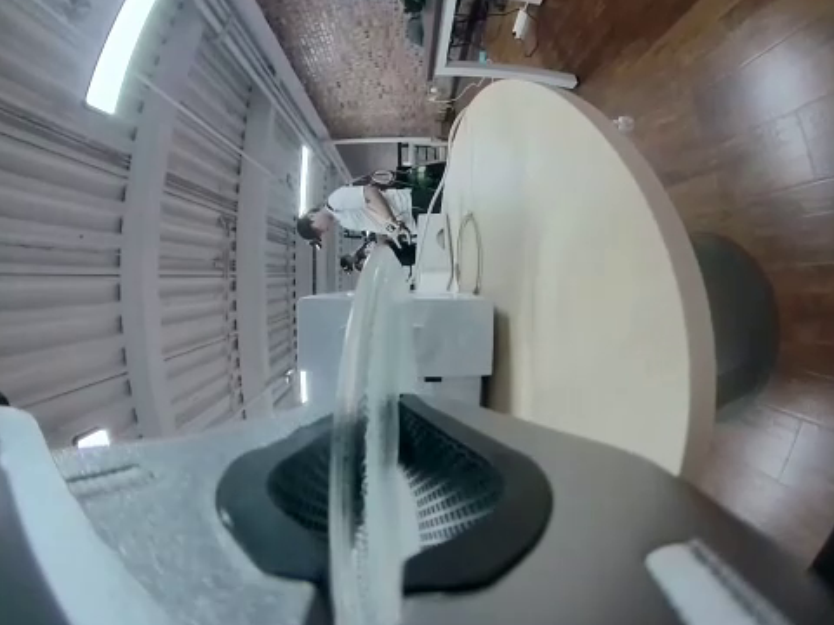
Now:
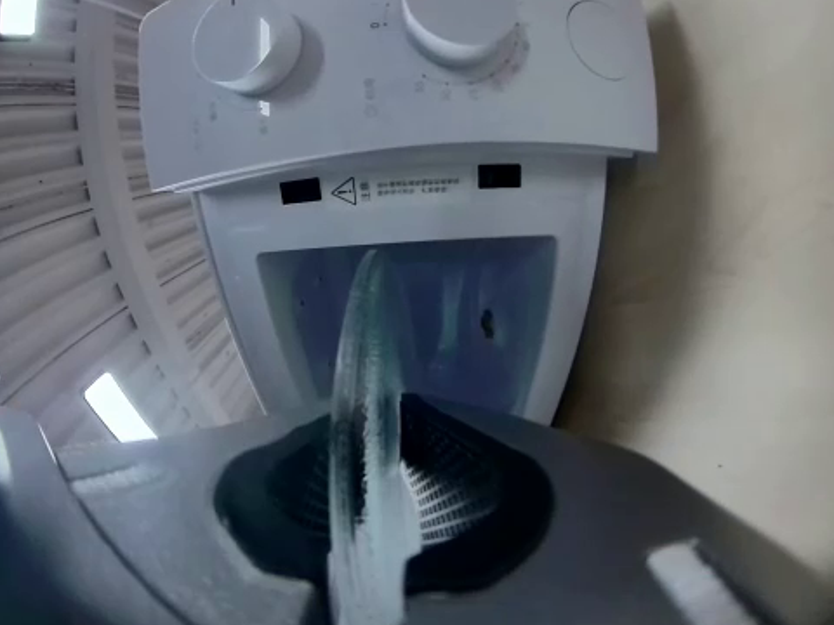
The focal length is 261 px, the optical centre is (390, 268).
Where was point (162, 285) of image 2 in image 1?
[165, 360]
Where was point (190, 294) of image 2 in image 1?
[186, 374]
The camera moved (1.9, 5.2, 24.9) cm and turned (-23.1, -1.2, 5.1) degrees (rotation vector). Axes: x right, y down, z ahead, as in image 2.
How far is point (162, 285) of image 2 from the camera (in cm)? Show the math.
In image 1: (165, 360)
Lens distortion: too large to triangulate
Depth: about 149.1 cm
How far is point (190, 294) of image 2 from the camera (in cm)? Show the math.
In image 1: (186, 374)
Lens distortion: too large to triangulate
Depth: about 202.1 cm
